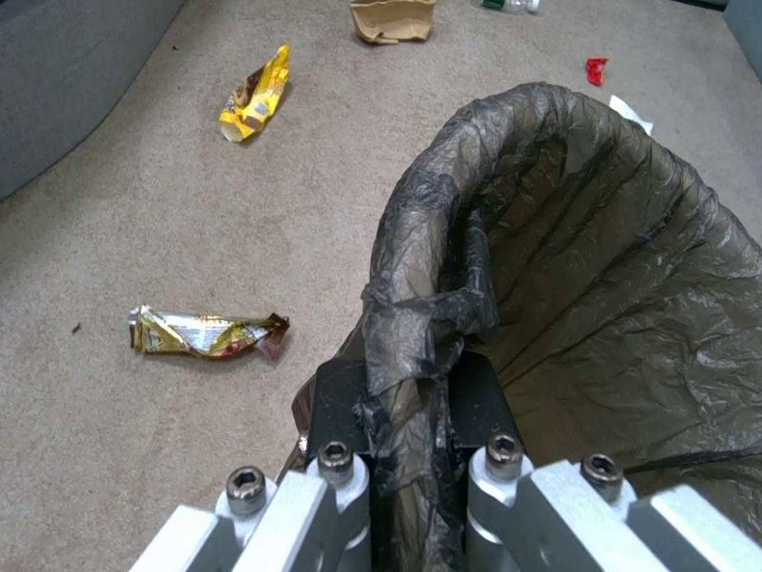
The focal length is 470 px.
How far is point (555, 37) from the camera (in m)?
1.14
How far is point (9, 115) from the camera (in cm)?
62.8
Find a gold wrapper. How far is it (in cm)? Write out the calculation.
Position in the image: (156, 331)
Endpoints: (130, 328), (282, 338)
Span in the image = sqrt((282 - 130)**2 + (338 - 328)**2) = 152 px
True span ~ 17.7 cm
Distance = focal length * true span / span in the image = 470 * 17.7 / 152 = 54.7 cm
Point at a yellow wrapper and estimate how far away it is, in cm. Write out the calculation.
Position in the image: (249, 107)
Endpoints: (225, 137), (288, 60)
Span in the image = sqrt((288 - 225)**2 + (137 - 60)**2) = 99 px
True span ~ 16.9 cm
Distance = focal length * true span / span in the image = 470 * 16.9 / 99 = 80.2 cm
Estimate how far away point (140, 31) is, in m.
0.85
